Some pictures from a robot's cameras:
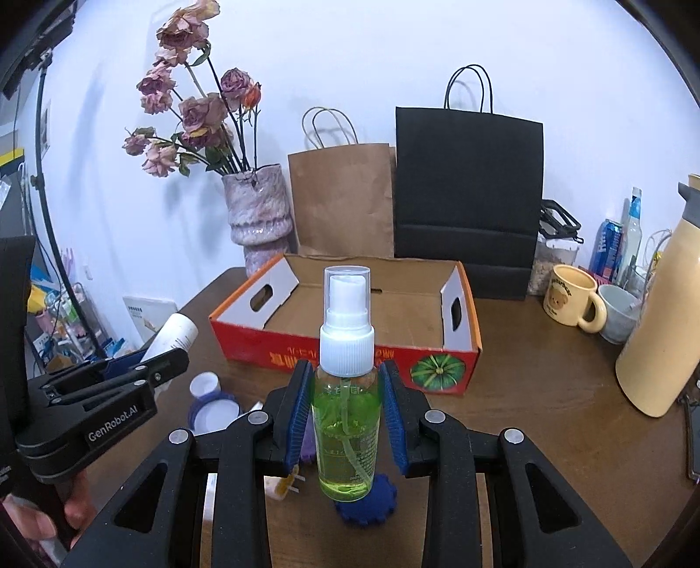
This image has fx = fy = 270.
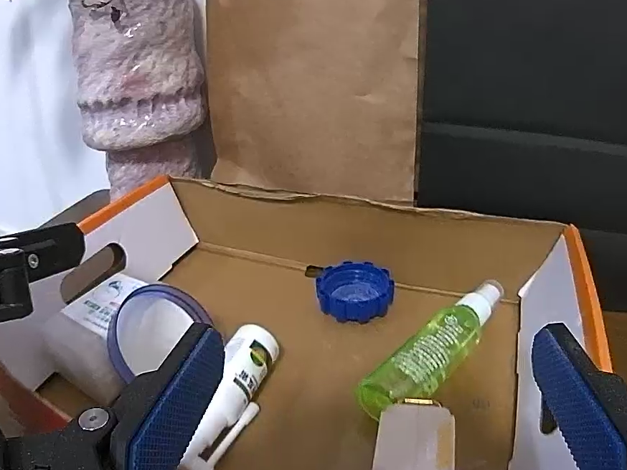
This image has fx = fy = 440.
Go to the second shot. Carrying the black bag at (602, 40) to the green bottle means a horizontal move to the left in the frame.
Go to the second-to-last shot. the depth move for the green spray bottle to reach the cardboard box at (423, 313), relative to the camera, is farther
